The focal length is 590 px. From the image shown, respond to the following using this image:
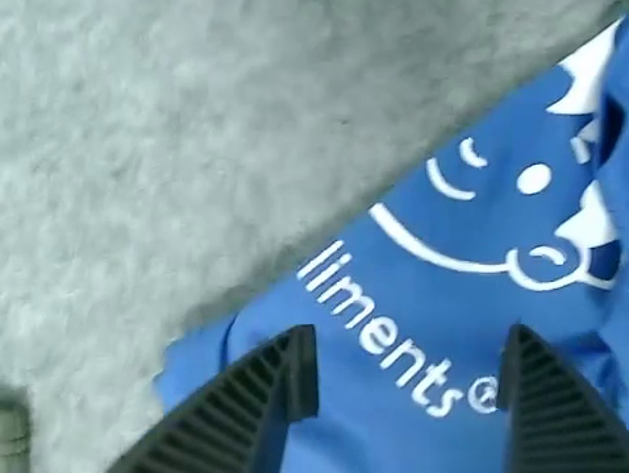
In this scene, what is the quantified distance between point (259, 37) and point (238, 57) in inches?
0.41

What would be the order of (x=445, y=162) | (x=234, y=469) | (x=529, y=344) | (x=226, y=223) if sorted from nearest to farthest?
(x=234, y=469), (x=529, y=344), (x=445, y=162), (x=226, y=223)

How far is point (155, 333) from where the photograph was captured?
24.0 cm

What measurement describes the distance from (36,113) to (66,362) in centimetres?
9.8

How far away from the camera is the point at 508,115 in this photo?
0.204 metres

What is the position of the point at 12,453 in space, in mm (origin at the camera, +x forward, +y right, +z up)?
(242, -119, -86)

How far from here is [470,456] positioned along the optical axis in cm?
22.1

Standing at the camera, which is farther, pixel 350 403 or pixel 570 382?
pixel 350 403

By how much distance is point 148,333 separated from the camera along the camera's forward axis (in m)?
0.241

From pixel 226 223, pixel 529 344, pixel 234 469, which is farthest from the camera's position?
pixel 226 223

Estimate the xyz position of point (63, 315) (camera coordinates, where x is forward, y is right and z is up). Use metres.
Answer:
(0.243, -0.099, -0.031)

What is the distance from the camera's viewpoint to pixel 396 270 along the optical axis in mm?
211

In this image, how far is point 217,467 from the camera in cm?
9.1

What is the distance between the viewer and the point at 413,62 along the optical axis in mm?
215

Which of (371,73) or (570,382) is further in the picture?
(371,73)

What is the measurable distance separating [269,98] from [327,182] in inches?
1.48

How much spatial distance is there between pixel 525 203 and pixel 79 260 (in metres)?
0.171

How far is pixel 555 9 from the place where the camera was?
20.7 centimetres

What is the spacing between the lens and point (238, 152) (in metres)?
0.226

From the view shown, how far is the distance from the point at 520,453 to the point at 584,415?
0.015 m

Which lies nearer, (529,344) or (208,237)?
(529,344)

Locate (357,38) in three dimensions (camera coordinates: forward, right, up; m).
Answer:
(0.215, 0.016, 0.072)

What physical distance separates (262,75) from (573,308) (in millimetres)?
143
